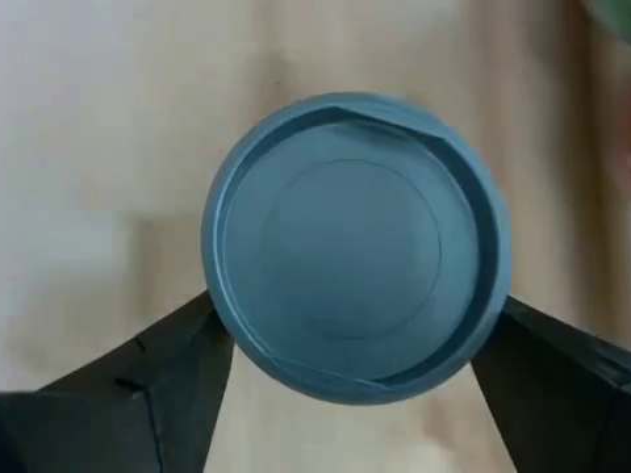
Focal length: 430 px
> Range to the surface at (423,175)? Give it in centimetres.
The depth is 9.6 centimetres.
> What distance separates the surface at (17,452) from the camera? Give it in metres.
The surface at (17,452) sits about 0.038 metres away.
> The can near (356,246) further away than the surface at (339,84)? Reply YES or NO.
NO
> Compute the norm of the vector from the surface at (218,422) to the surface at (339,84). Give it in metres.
The distance is about 0.152 metres.
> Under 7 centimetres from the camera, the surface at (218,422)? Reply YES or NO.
NO
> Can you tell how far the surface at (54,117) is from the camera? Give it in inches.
Maybe 6.2 inches.
